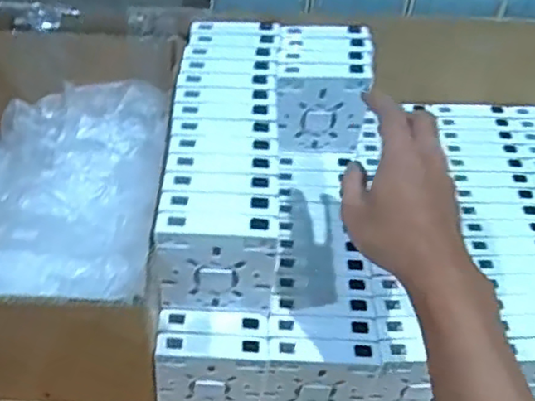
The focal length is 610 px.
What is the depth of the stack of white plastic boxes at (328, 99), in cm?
59.5
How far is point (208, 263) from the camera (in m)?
0.45
